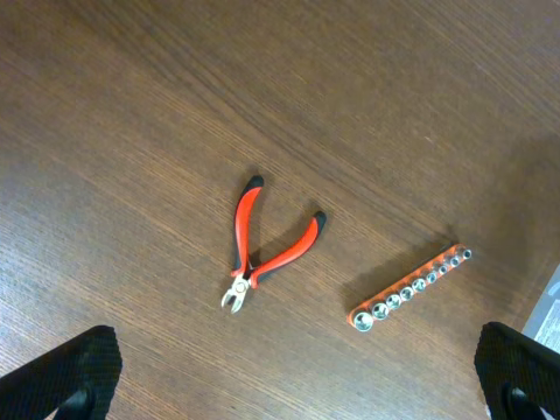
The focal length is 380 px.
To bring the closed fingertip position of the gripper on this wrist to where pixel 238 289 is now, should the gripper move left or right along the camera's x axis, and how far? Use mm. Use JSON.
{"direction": "left", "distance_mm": 37}

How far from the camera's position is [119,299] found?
0.303 m

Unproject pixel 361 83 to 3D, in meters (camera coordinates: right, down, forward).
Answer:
(0.071, -0.110, 0.325)

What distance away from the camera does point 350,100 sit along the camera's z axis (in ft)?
1.063

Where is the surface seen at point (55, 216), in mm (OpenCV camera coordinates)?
(-172, 5, 299)

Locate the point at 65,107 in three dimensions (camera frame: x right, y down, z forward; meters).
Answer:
(-0.165, -0.079, 0.300)

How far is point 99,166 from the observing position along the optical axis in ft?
0.992

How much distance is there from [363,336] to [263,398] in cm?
9.9

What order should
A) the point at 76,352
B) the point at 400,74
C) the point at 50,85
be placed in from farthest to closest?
the point at 400,74 → the point at 50,85 → the point at 76,352

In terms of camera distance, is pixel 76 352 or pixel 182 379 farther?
pixel 182 379

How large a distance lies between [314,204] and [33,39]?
253 mm

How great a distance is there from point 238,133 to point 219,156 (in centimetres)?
2.5

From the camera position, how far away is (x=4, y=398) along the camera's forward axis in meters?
0.063

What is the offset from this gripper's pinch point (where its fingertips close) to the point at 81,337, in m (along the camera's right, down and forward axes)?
(-0.049, -0.006, -0.009)

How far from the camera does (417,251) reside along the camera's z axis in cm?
32.9

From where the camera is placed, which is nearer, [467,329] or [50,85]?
[50,85]

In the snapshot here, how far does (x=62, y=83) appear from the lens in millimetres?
300

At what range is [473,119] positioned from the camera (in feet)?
1.102

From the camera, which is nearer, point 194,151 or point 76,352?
point 76,352

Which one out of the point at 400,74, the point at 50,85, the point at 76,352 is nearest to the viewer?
the point at 76,352

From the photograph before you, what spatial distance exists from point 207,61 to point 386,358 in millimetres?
294

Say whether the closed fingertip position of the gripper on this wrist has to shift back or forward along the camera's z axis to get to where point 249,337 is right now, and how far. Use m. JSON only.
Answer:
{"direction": "forward", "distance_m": 0.218}

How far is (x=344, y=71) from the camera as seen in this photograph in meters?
0.324

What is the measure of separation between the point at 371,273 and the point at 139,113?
0.232 meters

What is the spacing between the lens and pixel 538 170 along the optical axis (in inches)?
13.48

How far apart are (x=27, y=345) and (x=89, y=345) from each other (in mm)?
269

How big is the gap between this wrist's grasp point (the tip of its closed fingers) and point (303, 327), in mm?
233
